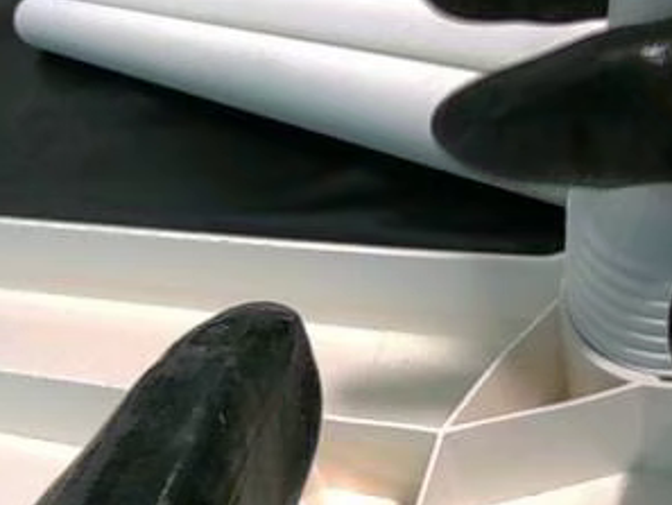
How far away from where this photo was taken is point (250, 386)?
0.083 meters

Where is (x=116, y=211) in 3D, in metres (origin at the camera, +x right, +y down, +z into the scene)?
(-0.074, -0.014, 0.320)

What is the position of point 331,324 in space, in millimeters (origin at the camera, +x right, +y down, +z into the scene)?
(-1, 20, 254)

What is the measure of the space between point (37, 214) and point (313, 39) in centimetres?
11.8

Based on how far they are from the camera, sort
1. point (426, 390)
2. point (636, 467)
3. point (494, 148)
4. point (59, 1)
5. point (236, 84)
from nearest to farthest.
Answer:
1. point (494, 148)
2. point (636, 467)
3. point (426, 390)
4. point (236, 84)
5. point (59, 1)

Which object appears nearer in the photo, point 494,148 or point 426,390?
point 494,148

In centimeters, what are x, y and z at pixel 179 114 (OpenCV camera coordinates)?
(-5.9, -5.3, 35.6)

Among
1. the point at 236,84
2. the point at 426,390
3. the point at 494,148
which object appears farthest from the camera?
the point at 236,84

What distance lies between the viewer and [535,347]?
8.25 inches

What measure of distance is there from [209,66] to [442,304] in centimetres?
15.4

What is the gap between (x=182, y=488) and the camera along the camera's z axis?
0.068m

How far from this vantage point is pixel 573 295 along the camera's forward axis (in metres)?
0.201

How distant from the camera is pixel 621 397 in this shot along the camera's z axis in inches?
7.11

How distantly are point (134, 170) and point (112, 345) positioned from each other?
0.088 metres

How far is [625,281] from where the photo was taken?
0.605ft

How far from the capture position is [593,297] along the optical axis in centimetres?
19.3

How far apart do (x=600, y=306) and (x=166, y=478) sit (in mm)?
142

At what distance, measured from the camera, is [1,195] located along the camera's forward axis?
345mm

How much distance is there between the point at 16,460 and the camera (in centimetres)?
24.8

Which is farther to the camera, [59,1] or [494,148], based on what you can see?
[59,1]

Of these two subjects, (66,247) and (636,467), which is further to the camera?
(66,247)

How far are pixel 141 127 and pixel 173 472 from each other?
0.301 m
